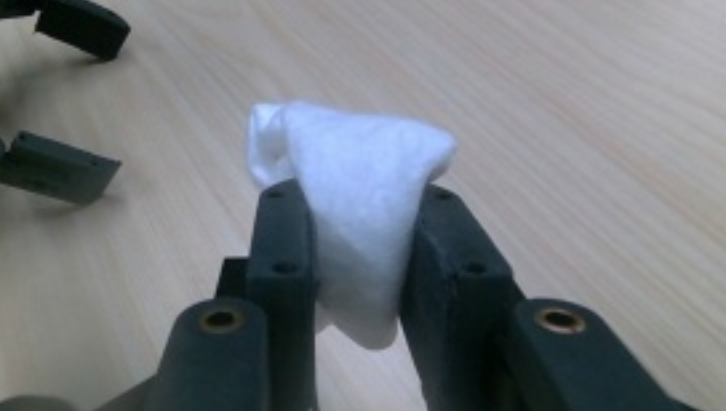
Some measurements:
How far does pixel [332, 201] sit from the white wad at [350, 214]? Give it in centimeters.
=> 0.4 cm
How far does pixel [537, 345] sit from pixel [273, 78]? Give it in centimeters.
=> 22.4 cm
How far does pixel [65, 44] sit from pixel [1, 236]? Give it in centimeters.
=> 12.9 cm
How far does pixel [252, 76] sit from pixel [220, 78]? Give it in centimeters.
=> 1.6 cm
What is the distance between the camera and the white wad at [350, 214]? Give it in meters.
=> 0.093 m
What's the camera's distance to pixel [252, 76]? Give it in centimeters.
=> 27.2 cm
